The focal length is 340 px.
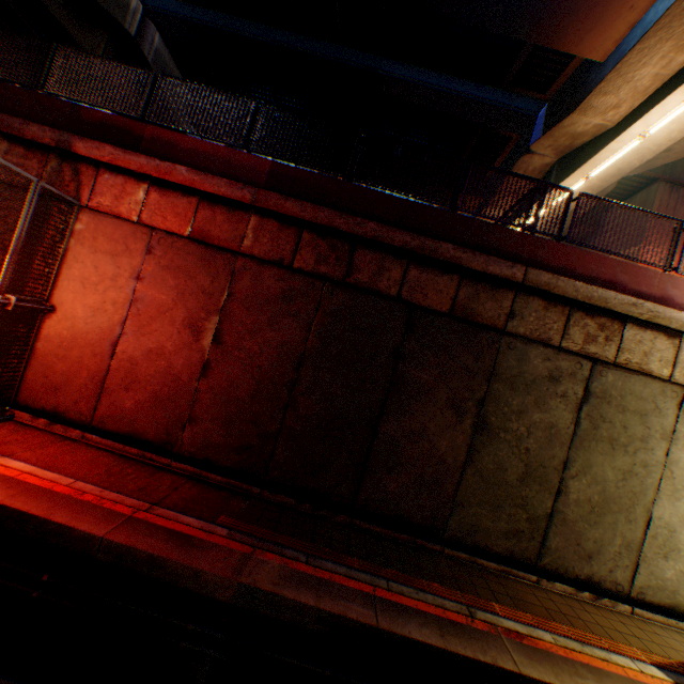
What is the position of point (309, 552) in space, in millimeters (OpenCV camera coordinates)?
(-553, 3564, 5805)

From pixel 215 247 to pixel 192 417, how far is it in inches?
149

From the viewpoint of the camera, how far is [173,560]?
4.76m

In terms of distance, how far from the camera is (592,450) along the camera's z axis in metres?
7.30

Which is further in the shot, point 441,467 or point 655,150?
point 655,150

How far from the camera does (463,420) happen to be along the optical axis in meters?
7.38

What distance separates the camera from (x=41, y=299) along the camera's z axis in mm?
7406

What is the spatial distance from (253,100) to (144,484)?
8586 mm

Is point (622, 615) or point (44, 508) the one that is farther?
point (622, 615)

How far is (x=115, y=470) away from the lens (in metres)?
6.58

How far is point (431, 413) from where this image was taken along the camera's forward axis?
7.41m

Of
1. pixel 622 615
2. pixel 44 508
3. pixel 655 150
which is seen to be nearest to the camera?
pixel 44 508

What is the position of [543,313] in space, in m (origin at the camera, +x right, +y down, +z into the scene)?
(4.35, -0.61, 7.38)

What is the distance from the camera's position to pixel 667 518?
7.22 meters

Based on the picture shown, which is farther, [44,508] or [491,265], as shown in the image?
[491,265]

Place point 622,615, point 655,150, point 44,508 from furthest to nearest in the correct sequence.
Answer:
1. point 655,150
2. point 622,615
3. point 44,508

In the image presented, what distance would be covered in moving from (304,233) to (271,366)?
9.87ft

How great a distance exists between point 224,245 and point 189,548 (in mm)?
5797

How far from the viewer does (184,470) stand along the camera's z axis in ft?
24.0

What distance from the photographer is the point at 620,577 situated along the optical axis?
720 cm

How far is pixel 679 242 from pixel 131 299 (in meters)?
21.7

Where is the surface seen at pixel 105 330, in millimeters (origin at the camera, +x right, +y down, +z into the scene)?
(-5273, -250, 7617)

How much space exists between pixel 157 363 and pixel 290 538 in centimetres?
460
